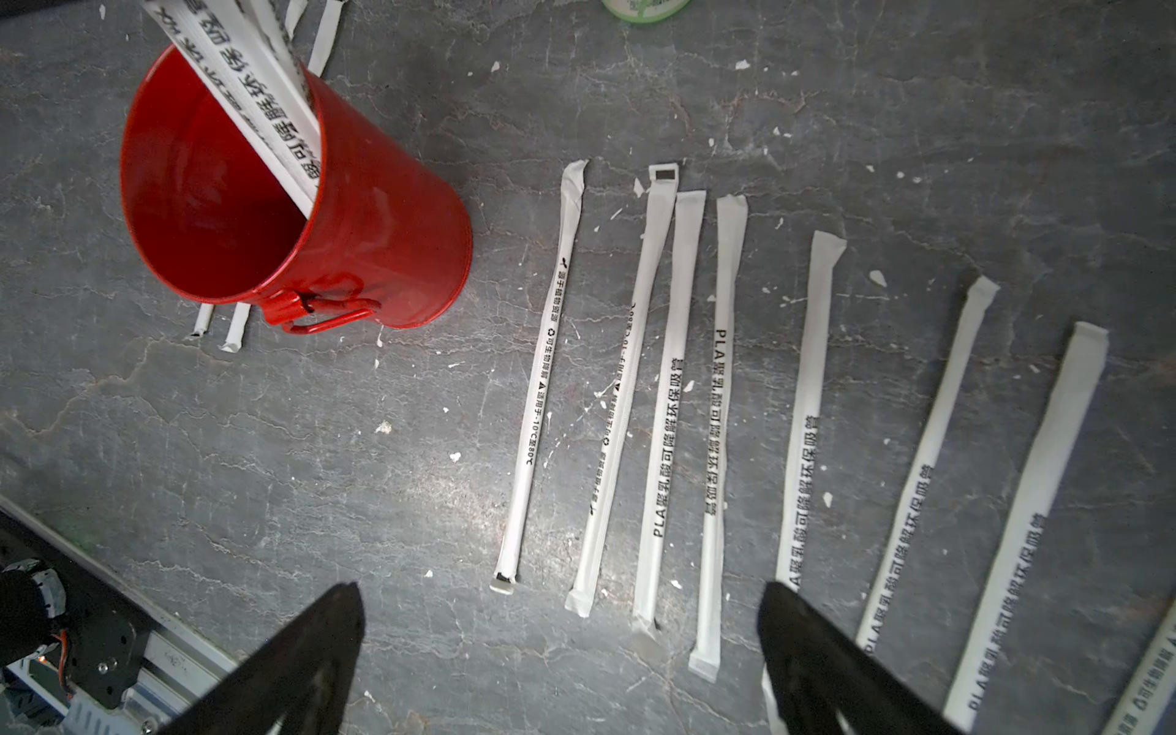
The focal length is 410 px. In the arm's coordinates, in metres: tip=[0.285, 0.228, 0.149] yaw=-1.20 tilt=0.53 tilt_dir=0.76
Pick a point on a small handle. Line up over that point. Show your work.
Small handle: at (361, 307)
Where the gripper would land: (621, 471)
Error right in the picture ≈ -0.103 m
Error up in the picture ≈ 0.075 m
Picture right, in the arm's axes = (cos(yaw), sin(yaw)) = (cos(-1.20), sin(-1.20)) = (0.362, -0.932)
Picture up, in the arm's axes = (-sin(yaw), cos(yaw)) = (0.932, 0.362)
Move = error right · picture right + error up · picture up = -0.103 · (0.362, -0.932) + 0.075 · (0.932, 0.362) = (0.033, 0.123) m
Goal = tip + move = (0.285, 0.228) + (0.033, 0.123) = (0.318, 0.351) m
Distance to move = √(0.033² + 0.123²) = 0.127 m
Lined up already (within 0.02 m)? 0.127 ≥ 0.02, so no
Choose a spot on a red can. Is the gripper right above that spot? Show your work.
Red can: at (377, 253)
Where the gripper would land: (621, 471)
Error right in the picture ≈ -0.097 m
Error up in the picture ≈ 0.097 m
Picture right, in the arm's axes = (cos(yaw), sin(yaw)) = (cos(-1.20), sin(-1.20)) = (0.362, -0.932)
Picture up, in the arm's axes = (-sin(yaw), cos(yaw)) = (0.932, 0.362)
Move = error right · picture right + error up · picture up = -0.097 · (0.362, -0.932) + 0.097 · (0.932, 0.362) = (0.055, 0.126) m
Goal = tip + move = (0.285, 0.228) + (0.055, 0.126) = (0.340, 0.354) m
Distance to move = √(0.055² + 0.126²) = 0.137 m
Lined up (within 0.02 m)? 0.137 ≥ 0.02, so no
